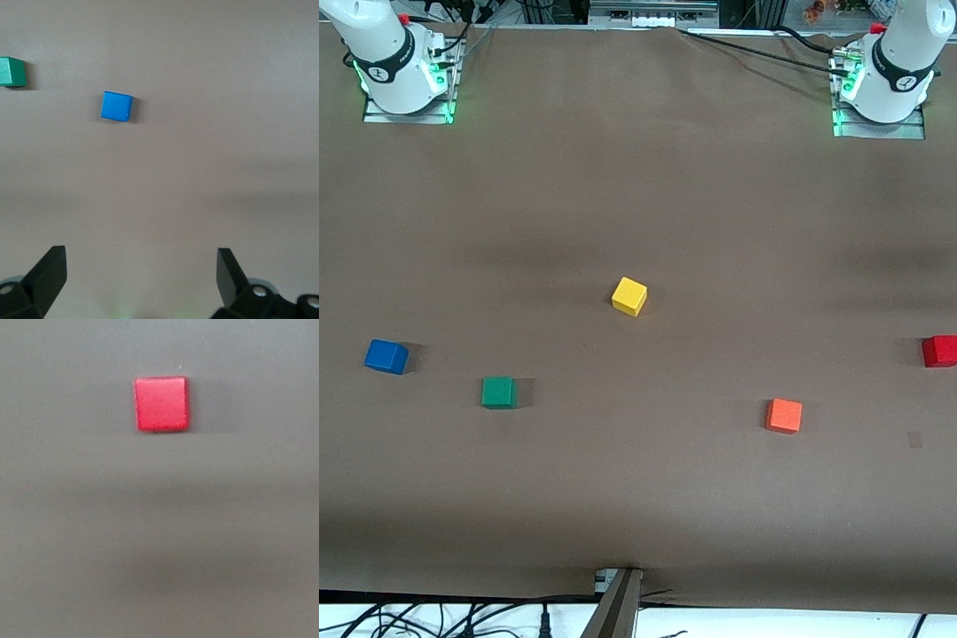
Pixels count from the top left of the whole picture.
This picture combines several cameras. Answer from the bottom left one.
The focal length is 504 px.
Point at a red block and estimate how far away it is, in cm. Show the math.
Location: (161, 402)
Edge pixels: (161, 376), (161, 432)
Size in the image = 432 − 376 = 56 px
Actual size ≈ 5.3 cm
Distance = focal length × actual size ÷ size in the image = 504 × 5.3 ÷ 56 = 47.7 cm
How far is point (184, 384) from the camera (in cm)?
47.7
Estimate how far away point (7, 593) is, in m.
0.573
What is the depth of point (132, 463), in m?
0.537
